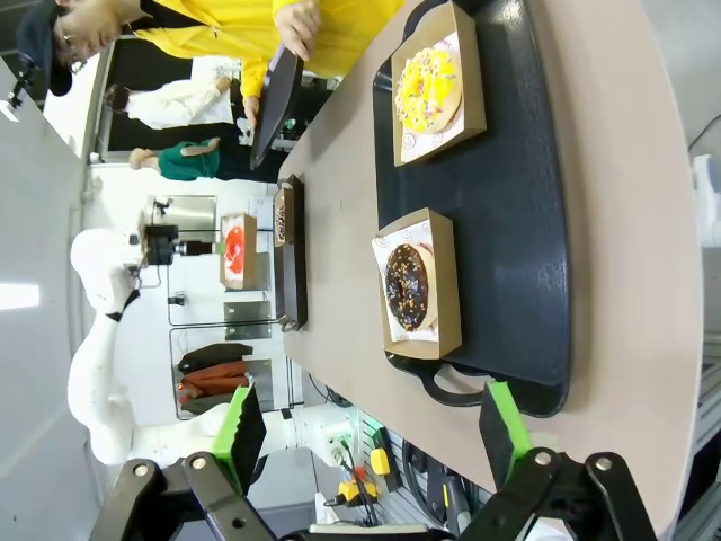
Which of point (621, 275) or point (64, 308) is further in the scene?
point (64, 308)

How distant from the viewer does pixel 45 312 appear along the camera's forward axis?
274.8 centimetres

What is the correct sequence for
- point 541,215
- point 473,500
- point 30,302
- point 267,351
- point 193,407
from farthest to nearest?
1. point 267,351
2. point 193,407
3. point 30,302
4. point 473,500
5. point 541,215

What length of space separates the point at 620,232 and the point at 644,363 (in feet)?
0.285

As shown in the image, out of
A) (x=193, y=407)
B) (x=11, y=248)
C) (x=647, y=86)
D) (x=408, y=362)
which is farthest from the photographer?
(x=193, y=407)

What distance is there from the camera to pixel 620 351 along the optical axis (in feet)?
0.764

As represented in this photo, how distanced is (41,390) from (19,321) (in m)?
0.633

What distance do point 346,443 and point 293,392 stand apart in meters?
3.663

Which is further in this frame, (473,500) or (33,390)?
(33,390)

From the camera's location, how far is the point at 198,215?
4116 mm

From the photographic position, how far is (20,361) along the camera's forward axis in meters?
2.216

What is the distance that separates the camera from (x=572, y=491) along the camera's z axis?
0.270ft

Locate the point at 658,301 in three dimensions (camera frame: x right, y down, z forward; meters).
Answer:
(0.183, 0.014, 0.206)

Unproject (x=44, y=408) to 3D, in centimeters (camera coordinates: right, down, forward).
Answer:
(-259.4, 105.8, 250.4)

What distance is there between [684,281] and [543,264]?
0.117m

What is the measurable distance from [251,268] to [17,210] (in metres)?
2.787

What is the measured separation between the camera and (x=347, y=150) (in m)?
0.685

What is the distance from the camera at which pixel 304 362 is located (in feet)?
3.249

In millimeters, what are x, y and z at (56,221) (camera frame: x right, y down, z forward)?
(-2794, -528, 2991)

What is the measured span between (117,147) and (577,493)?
15.830 feet

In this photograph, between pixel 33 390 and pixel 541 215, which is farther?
pixel 33 390

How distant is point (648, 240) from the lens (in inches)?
8.34

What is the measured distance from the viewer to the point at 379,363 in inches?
23.25
